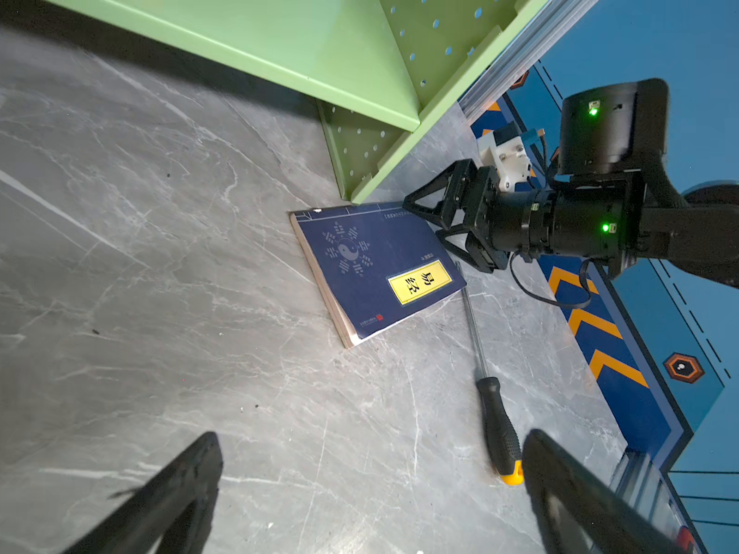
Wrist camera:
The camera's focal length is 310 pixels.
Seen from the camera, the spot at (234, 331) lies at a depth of 9.1 inches.
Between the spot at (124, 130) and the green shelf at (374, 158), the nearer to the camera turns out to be the spot at (124, 130).
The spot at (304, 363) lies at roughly 10.0 inches from the camera.
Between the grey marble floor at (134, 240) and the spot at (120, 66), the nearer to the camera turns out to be the grey marble floor at (134, 240).
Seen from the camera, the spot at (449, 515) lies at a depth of 11.0 inches.
